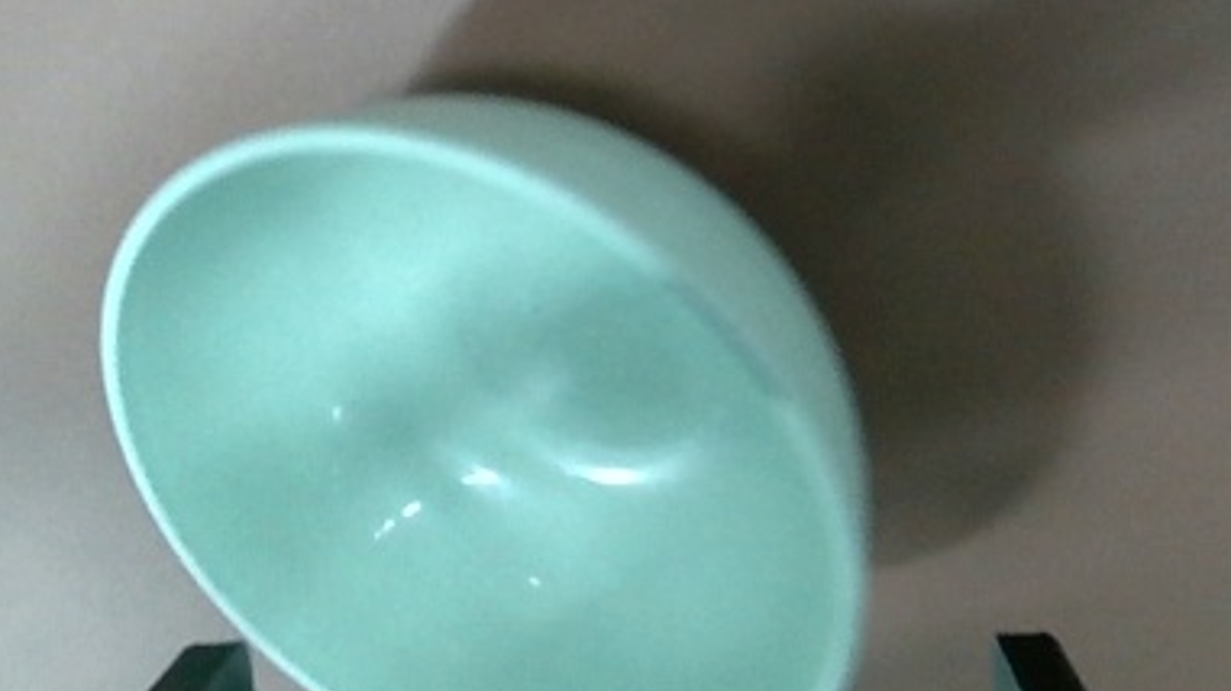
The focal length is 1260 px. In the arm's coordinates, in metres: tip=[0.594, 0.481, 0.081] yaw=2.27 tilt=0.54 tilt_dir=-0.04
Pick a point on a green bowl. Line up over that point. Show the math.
Green bowl: pixel (486, 411)
Where the gripper would land: (778, 385)
Offset right in the picture ≈ -0.056 m
Offset up in the picture ≈ -0.018 m
Picture right, in the arm's axes = (cos(yaw), sin(yaw)) = (cos(2.27), sin(2.27)) = (-0.644, 0.765)
Picture up, in the arm's axes = (-sin(yaw), cos(yaw)) = (-0.765, -0.644)
Move = offset right * picture right + offset up * picture up = -0.056 * (-0.644, 0.765) + (-0.018) * (-0.765, -0.644) = (0.050, -0.031) m
New position = tip + move = (0.594, 0.481) + (0.050, -0.031) = (0.644, 0.450) m
Distance to move = sqrt(0.050^2 + (-0.031)^2) = 0.059 m
Lined up to begin with (within 0.02 m)? 0.059 >= 0.02, so no
